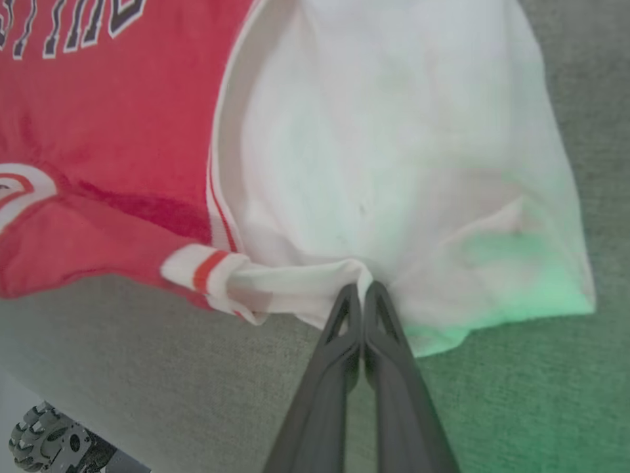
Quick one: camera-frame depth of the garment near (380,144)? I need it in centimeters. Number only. 10.3
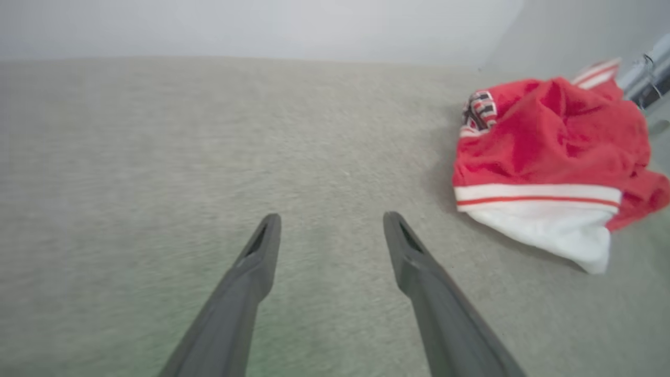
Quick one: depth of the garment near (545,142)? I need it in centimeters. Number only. 16.8
